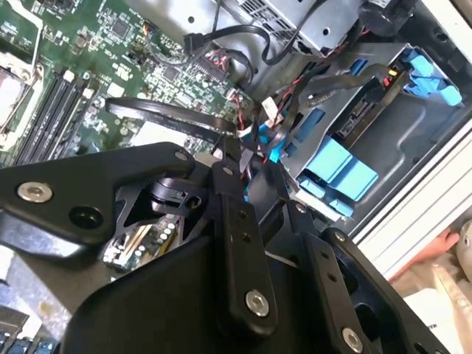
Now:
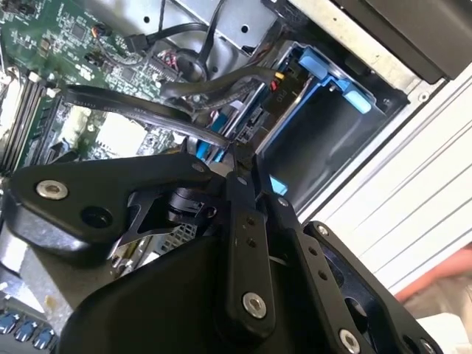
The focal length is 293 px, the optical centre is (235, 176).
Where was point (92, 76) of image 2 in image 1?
[130, 76]
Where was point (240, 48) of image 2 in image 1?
[319, 49]
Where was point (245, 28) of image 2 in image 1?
[326, 31]
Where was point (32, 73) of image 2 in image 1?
[67, 71]
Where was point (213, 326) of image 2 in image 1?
on the gripper
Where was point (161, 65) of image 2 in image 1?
[208, 65]
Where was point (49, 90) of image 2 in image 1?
[85, 91]
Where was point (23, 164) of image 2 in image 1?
hidden
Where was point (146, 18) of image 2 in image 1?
[190, 18]
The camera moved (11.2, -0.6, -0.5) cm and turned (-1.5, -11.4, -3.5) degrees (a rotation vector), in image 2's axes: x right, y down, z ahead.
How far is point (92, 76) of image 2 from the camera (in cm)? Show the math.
In image 1: (130, 76)
Lens distortion: small
With the camera's turn undone = (130, 76) rotated by (1.5, 11.4, 3.5) degrees = (198, 68)
Shift in x = 198 - 92 = 106 px
Pixels from centre = 198 - 235 = -37 px
Depth = (focal length * move right - pixels from centre * move ahead) / shift = (293 * 11.2 - (-37) * (-0.5)) / 106 = (3281.6 - 18.5) / 106 = 3263.1 / 106 = 30.8 cm
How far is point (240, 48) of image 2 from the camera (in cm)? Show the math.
In image 1: (319, 49)
Lens distortion: small
With the camera's turn undone = (319, 49) rotated by (1.5, 11.4, 3.5) degrees = (397, 36)
Shift in x = 397 - 240 = 157 px
Pixels from centre = 397 - 235 = 162 px
Depth = (focal length * move right - pixels from centre * move ahead) / shift = (293 * 11.2 - 162 * (-0.5)) / 157 = (3281.6 - (-81)) / 157 = 3362.6 / 157 = 21.4 cm
